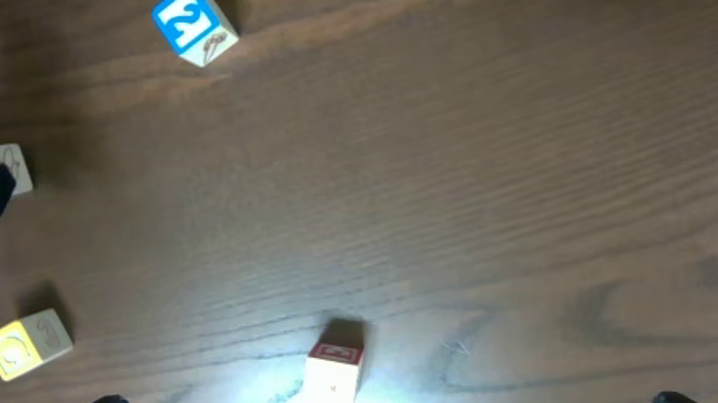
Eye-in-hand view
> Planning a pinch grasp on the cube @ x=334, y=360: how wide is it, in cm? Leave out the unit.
3.1
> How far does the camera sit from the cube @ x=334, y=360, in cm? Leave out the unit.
30.0
